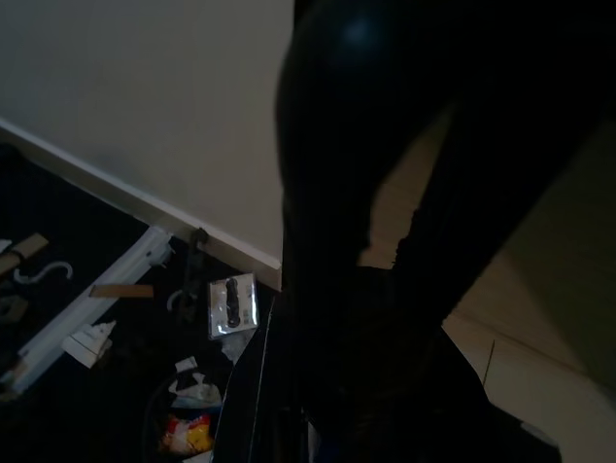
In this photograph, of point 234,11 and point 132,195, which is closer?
point 234,11

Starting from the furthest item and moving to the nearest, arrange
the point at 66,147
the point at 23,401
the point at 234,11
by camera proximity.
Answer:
the point at 66,147 > the point at 23,401 > the point at 234,11

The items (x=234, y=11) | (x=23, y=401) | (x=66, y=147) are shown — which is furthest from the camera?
(x=66, y=147)

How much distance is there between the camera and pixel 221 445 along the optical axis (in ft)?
0.21

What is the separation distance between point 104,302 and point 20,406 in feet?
0.68

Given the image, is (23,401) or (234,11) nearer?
(234,11)

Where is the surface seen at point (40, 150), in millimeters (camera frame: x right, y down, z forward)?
(-628, -190, 912)

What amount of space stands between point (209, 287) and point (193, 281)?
3.8 centimetres

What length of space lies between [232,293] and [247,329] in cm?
8.2

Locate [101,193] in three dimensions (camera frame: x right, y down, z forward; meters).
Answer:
(-0.478, -0.089, 0.902)

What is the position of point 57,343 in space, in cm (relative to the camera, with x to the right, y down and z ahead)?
(-45.5, 20.4, 71.2)

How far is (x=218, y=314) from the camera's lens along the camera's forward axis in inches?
29.94

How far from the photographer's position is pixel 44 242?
83.9 centimetres

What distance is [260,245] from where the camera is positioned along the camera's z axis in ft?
2.45

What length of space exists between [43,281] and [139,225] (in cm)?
21.4

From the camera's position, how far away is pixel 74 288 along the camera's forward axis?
78.1cm

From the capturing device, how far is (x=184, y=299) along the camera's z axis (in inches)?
30.03

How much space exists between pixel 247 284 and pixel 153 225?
27.3 centimetres

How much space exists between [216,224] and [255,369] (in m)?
0.72

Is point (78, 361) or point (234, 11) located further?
point (78, 361)

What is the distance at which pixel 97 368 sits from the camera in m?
0.69

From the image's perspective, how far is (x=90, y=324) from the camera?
2.426ft

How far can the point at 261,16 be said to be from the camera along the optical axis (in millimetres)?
418
